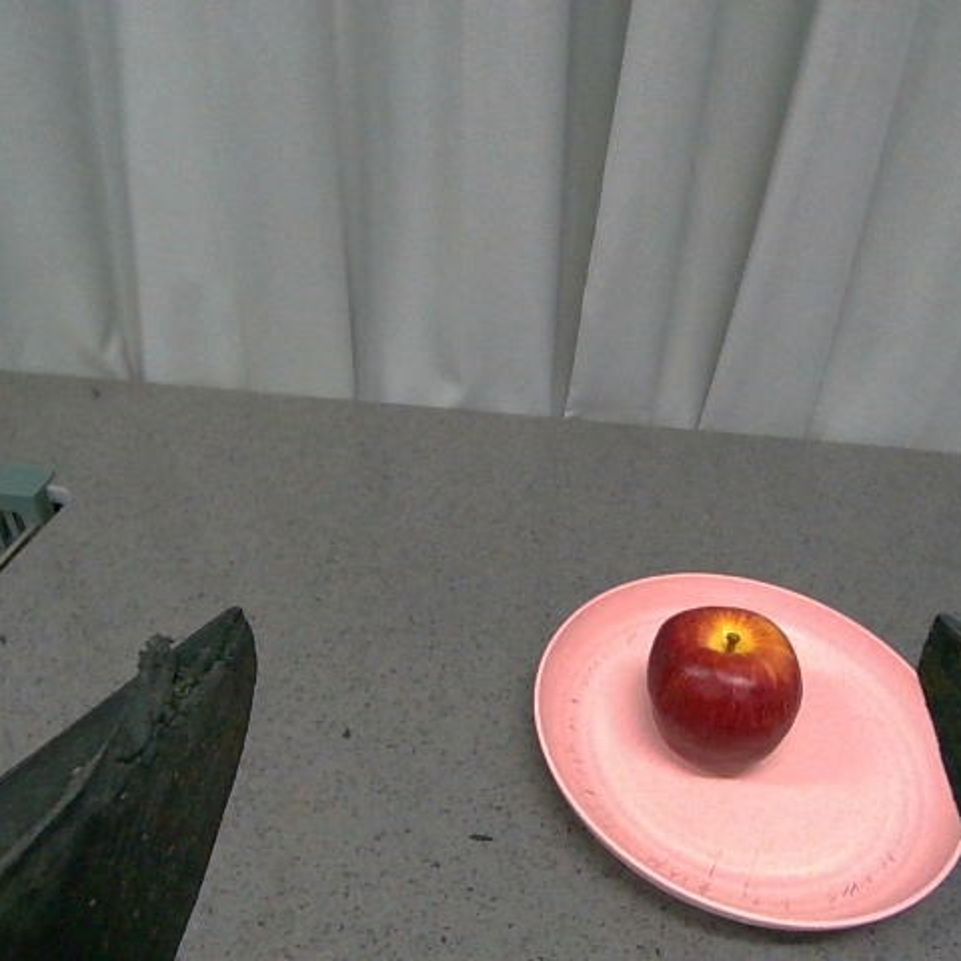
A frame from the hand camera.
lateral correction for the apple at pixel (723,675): right
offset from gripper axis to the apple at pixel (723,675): 9 centimetres right, 20 centimetres down
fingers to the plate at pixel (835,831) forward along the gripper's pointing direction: 18 centimetres
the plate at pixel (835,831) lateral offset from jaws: 15 centimetres right
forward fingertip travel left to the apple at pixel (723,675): 21 centimetres
